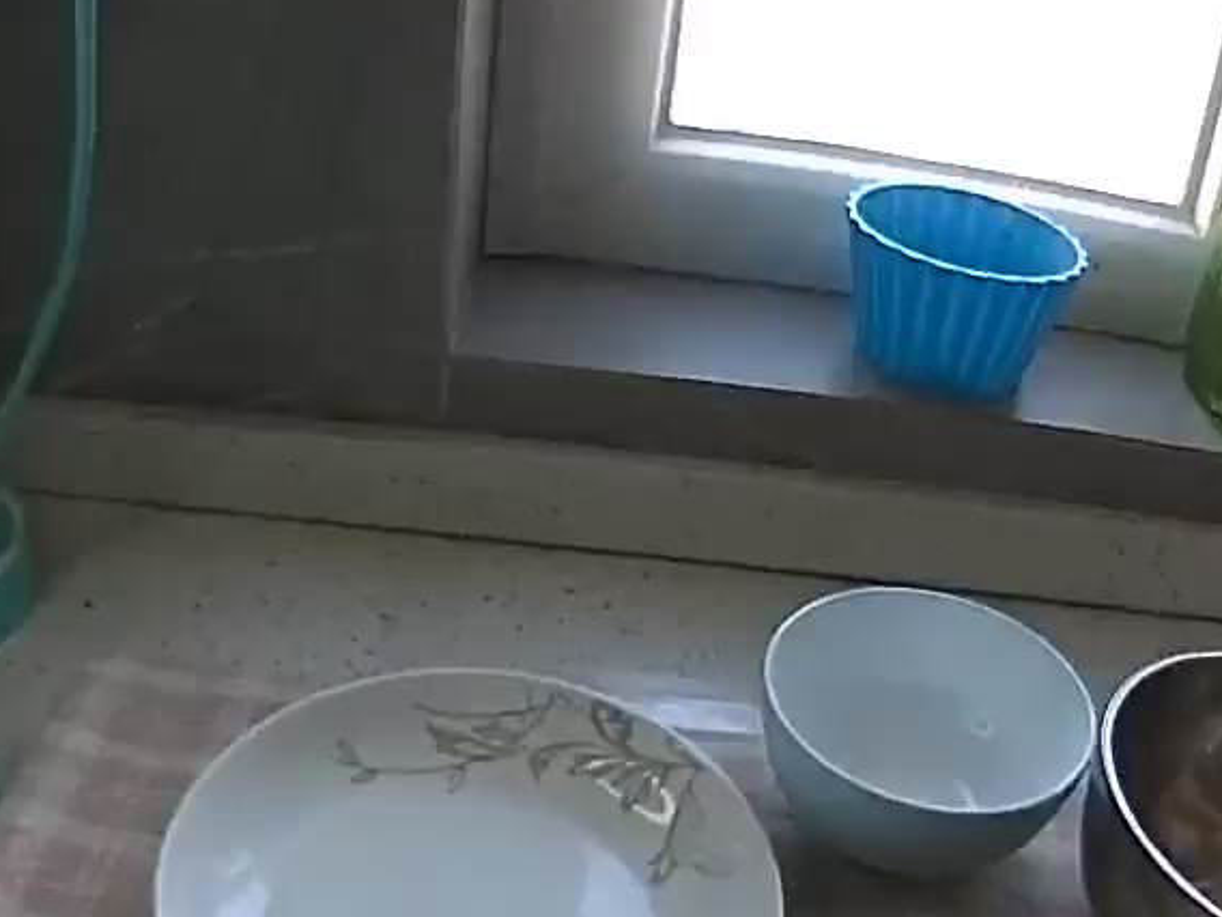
the light blue bowl at (960,283) grasp width = 94 mm.
the leaf-patterned plate at (472,905) / the light blue bowl at (960,283) distance = 325 mm.
